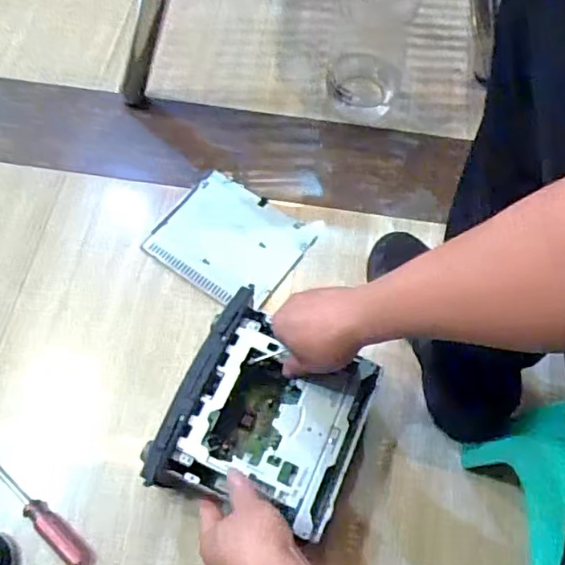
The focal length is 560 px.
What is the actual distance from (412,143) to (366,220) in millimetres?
157

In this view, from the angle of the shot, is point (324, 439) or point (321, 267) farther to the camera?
point (321, 267)

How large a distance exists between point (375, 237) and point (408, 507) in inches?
12.79

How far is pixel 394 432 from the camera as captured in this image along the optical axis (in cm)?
64.1

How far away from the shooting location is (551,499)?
1.533 feet

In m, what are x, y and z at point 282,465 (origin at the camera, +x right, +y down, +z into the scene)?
(0.000, 0.170, 0.522)

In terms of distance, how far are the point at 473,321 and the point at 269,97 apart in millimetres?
581

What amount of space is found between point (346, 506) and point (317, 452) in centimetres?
12.8

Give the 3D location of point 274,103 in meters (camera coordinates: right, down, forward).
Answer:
(-0.013, -0.267, 0.841)

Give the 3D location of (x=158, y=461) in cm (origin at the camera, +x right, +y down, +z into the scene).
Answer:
(-11.3, 16.4, 51.2)

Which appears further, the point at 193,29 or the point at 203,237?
the point at 193,29

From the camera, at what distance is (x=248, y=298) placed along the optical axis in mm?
582

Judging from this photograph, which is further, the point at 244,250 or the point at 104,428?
the point at 244,250

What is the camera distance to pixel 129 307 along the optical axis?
0.697 metres

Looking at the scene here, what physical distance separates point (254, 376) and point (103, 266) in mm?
249

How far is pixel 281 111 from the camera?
2.754ft

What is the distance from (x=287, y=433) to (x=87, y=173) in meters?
0.470

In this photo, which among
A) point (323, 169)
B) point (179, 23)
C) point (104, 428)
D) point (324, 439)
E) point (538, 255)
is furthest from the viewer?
point (179, 23)

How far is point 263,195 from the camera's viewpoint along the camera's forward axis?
0.774 m

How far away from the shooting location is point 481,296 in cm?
35.8

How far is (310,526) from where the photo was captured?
0.498 metres

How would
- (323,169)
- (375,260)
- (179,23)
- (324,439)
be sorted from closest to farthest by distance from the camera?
1. (324,439)
2. (375,260)
3. (323,169)
4. (179,23)

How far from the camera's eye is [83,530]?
23.15 inches
